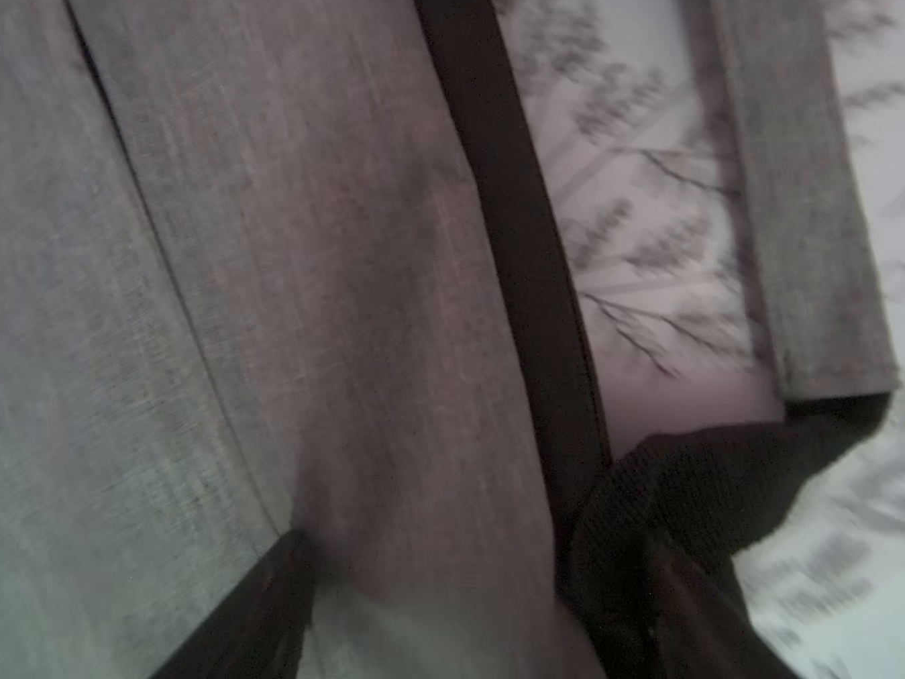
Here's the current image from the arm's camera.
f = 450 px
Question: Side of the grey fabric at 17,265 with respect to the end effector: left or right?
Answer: left

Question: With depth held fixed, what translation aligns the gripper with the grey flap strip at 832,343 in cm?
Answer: 6.9 right; 4.3 up

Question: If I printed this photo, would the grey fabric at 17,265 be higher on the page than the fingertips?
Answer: yes

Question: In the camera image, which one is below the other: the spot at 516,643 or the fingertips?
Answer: the spot at 516,643

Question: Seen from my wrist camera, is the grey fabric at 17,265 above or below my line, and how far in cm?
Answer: 5.1 up

